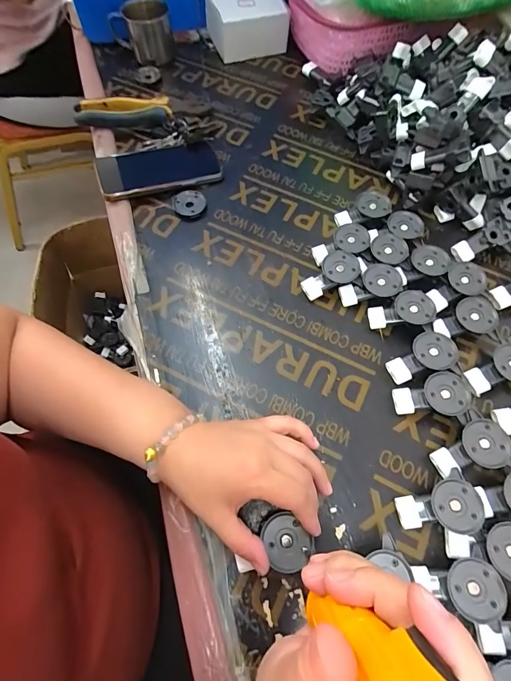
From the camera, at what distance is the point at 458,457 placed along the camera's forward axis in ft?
1.09

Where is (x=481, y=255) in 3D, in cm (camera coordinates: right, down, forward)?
(28.7, -10.7, 44.8)

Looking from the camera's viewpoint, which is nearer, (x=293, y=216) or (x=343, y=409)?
(x=343, y=409)

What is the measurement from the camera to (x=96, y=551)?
1.018ft

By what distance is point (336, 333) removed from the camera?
1.309 ft

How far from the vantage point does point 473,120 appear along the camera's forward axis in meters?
0.44

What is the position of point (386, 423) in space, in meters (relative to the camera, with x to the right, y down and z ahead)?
(0.134, 0.085, 0.360)

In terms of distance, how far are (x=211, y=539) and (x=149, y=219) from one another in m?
0.38

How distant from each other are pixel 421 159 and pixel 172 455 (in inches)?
17.92

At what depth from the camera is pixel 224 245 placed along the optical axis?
44.8 centimetres

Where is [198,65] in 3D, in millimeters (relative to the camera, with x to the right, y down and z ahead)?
(-96, -461, 592)

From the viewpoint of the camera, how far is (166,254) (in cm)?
43.9

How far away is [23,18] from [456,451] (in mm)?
1094

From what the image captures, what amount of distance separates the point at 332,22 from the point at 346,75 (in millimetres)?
81

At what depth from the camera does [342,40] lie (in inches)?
20.96

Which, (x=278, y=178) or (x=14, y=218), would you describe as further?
(x=14, y=218)

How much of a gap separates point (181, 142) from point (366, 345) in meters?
0.38

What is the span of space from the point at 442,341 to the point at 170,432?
286 millimetres

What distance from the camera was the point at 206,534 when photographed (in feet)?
1.02

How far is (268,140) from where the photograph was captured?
20.61 inches

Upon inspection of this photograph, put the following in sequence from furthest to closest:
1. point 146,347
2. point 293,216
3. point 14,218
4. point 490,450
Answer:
point 14,218 → point 293,216 → point 146,347 → point 490,450

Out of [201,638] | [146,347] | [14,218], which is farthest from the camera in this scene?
[14,218]

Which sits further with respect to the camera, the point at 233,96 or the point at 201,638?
the point at 233,96
